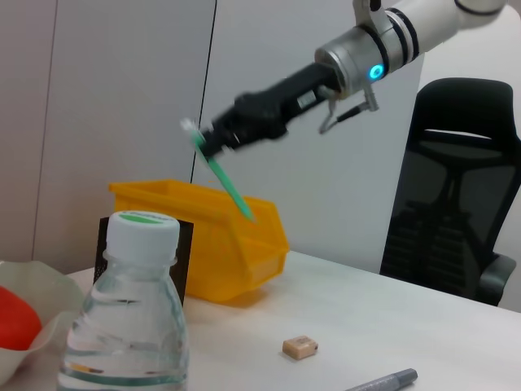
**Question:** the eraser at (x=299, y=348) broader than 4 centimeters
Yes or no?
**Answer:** no

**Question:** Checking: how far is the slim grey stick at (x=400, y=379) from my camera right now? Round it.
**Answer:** approx. 47 centimeters

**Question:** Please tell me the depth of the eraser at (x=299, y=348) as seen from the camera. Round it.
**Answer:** approx. 50 centimeters

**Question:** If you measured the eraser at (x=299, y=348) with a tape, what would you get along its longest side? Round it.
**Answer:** approx. 4 centimeters

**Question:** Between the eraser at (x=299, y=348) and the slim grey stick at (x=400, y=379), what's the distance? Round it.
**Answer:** approx. 10 centimeters

